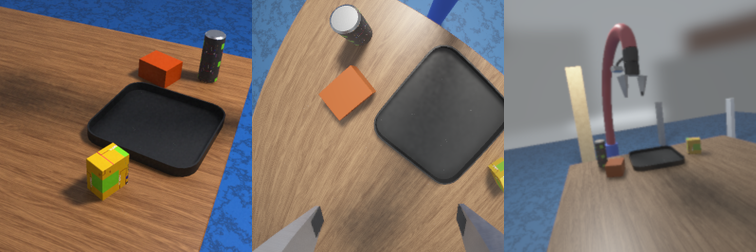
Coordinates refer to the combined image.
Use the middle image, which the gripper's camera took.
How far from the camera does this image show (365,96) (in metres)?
0.400

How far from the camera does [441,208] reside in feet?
1.632

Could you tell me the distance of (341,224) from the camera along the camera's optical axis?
1.802ft

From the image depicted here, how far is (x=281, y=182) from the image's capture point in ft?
1.775

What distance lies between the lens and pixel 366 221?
0.535 m

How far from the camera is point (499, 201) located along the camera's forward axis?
473 millimetres

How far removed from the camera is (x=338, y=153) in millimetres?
495

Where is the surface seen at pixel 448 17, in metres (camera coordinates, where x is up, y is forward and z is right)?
(0.606, 0.962, 0.372)

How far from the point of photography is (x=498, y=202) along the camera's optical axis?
474 millimetres

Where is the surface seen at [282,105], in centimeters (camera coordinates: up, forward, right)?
(5.5, 48.5, -24.6)

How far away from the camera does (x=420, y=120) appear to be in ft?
1.471

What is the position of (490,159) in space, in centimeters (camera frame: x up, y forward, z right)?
(-8.2, 45.0, 28.2)
